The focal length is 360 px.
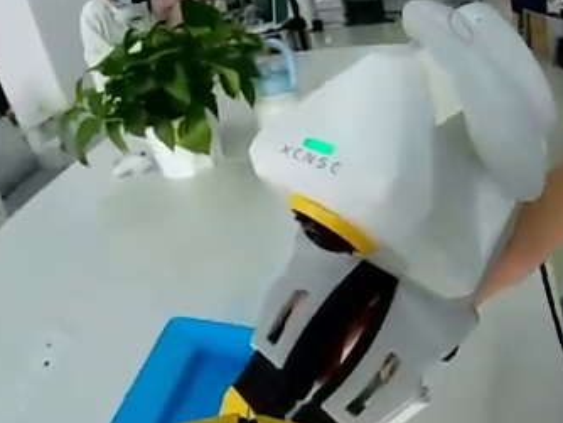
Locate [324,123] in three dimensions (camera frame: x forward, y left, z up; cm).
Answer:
(8.6, -1.1, 2.2)

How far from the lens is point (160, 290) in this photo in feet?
1.441

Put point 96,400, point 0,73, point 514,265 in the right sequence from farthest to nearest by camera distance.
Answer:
point 0,73 → point 96,400 → point 514,265

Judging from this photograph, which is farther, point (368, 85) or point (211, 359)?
point (211, 359)

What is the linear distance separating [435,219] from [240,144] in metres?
0.707

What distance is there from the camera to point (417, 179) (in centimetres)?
7.4

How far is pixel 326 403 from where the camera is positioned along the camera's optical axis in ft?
0.406

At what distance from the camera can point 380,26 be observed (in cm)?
482.2

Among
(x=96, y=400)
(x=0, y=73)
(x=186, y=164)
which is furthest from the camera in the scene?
(x=0, y=73)

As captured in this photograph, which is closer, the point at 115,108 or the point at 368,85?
the point at 368,85

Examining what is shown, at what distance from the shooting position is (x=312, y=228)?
97 mm

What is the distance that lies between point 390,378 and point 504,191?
0.255 feet

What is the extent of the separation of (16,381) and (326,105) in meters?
0.511

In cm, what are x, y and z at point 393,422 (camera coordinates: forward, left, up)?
(11.0, -4.3, -7.7)

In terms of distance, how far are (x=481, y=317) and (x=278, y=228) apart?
0.290 m

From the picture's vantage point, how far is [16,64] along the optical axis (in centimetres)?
219.8

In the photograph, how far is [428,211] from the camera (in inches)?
2.92

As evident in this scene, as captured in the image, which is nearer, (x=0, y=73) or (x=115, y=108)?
(x=115, y=108)

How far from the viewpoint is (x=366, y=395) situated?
0.388ft

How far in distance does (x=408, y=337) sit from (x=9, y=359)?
53.5 centimetres

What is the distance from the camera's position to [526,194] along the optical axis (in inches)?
3.03

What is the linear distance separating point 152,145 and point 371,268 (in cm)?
61.7

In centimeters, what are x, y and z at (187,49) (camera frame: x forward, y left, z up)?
(53.2, 14.9, 27.1)
